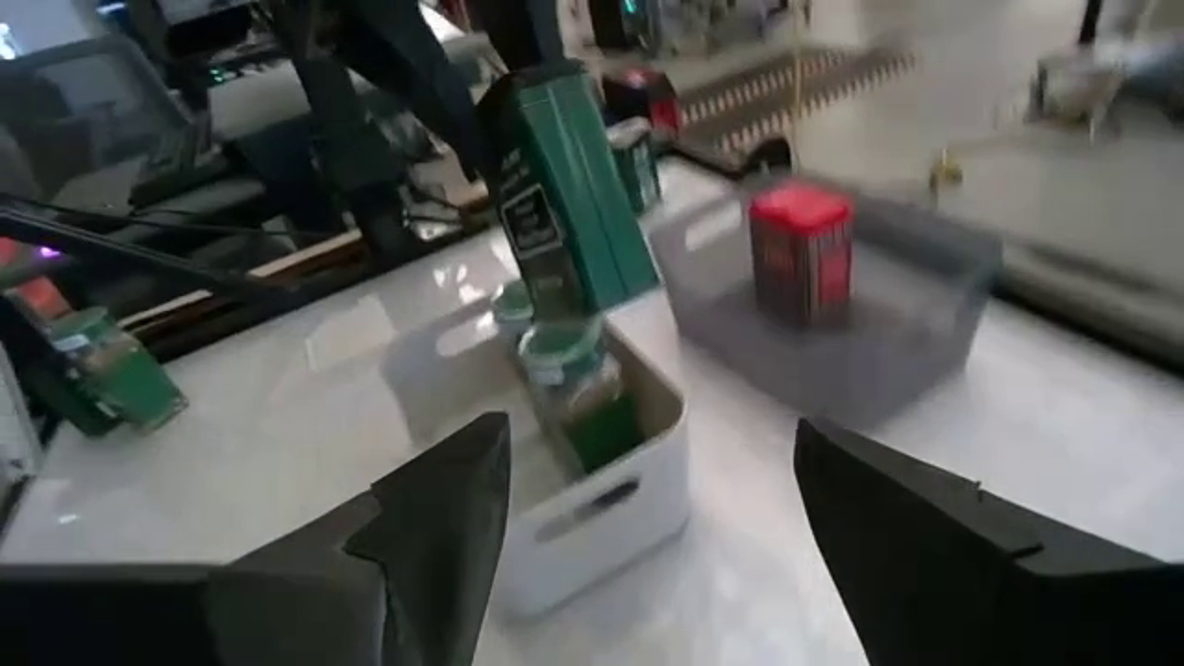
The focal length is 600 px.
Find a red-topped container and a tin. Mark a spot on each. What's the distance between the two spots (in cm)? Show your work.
Red-topped container: pixel (800, 250), depth ≈ 40.9 cm
Tin: pixel (576, 185), depth ≈ 19.5 cm
Gap in the image plane ≈ 14.8 cm
Depth gap = 40.9 − 19.5 = 21.4 cm
Distance = √(gap in the image plane² + depth gap²) = √(14.8² + 21.4²) = 26.0 cm
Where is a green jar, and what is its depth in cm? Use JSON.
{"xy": [576, 396], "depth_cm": 31.8}
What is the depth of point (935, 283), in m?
0.40
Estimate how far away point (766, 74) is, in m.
4.02
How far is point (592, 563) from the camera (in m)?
0.31
